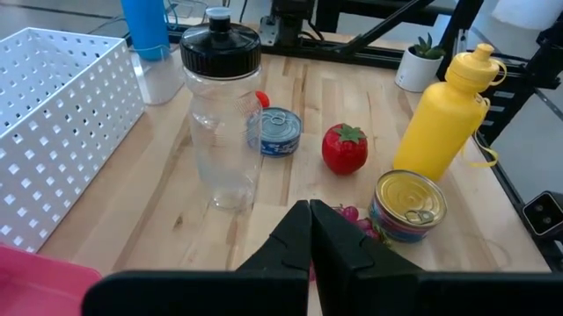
To get my fingers lined up with the black lid, which way and how far do I move sideways?
A: left 6.0 cm B: right 6.0 cm
Answer: A: left 6.0 cm
Is the small tuna can near <407, 207> leftwards compared to the claw?
A: No B: Yes
Answer: A: No
How far must the end effector move forward until its tips are level with the small tuna can near <407, 207>?
A: 38.0 cm B: 72.3 cm C: 19.9 cm D: 10.5 cm
Answer: C: 19.9 cm
How much does the wrist need to advance for the fingertips to be even with the black lid?
A: 14.1 cm B: 21.5 cm
Answer: A: 14.1 cm
To aim straight at the black lid, how far up or down in the gripper's frame should the gripper travel?
A: up 6.5 cm B: down 6.5 cm
Answer: A: up 6.5 cm
